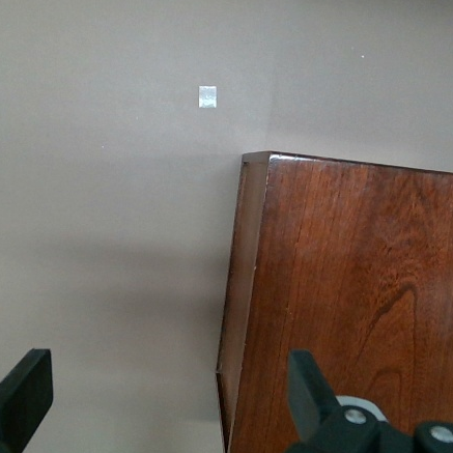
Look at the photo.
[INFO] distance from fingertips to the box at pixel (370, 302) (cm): 30
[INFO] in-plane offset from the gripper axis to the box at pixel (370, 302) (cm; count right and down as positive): 18, 5
